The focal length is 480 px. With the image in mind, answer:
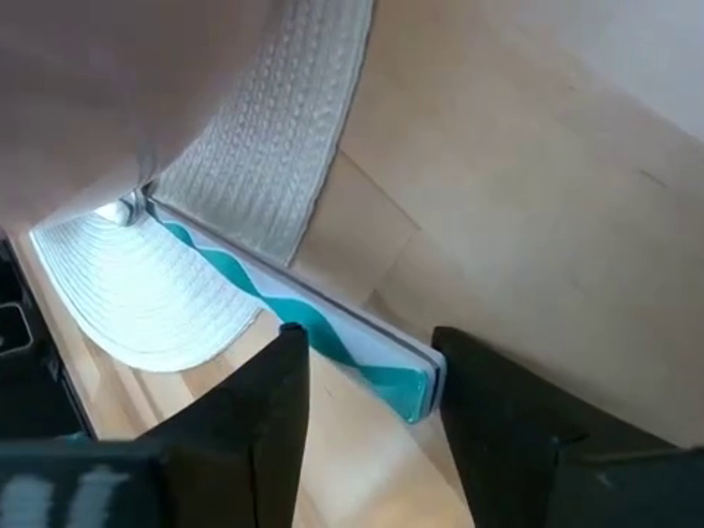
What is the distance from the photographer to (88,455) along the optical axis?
33 mm

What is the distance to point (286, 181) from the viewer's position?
0.429 feet

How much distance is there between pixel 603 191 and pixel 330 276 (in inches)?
2.72

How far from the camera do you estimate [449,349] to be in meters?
0.096

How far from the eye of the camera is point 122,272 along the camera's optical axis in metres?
0.223

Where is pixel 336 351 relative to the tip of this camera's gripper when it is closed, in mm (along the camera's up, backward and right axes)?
(-2, -4, -9)

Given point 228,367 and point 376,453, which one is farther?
point 228,367

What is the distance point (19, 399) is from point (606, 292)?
1.270 feet

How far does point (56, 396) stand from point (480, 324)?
346 millimetres

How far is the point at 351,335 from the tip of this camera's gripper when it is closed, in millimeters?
6

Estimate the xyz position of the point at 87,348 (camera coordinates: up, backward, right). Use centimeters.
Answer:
(-5.3, -28.6, -16.5)

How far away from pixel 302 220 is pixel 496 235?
0.055m

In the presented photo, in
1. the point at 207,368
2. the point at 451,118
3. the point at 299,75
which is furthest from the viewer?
the point at 207,368

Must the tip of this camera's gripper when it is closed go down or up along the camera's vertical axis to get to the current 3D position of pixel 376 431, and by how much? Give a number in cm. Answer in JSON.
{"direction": "down", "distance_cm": 2.5}

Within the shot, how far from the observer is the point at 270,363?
8.3 cm

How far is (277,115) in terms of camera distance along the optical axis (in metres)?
0.129

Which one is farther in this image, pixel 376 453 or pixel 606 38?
pixel 376 453

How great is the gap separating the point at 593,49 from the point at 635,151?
0.018 m

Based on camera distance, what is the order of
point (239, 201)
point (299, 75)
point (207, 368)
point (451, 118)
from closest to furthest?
point (451, 118), point (299, 75), point (239, 201), point (207, 368)

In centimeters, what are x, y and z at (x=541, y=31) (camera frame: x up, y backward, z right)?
(4.0, -8.3, 3.3)

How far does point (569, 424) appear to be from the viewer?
65 mm

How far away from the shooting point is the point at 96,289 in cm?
25.2

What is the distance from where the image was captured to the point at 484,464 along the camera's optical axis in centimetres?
8.0

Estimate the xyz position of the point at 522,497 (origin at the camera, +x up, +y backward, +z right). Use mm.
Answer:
(-33, -68, 24)

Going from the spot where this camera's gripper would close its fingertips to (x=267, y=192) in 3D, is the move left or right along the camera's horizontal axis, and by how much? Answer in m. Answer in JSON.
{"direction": "left", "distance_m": 0.030}

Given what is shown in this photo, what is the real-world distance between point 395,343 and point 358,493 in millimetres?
57

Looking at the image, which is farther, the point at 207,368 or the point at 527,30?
the point at 207,368
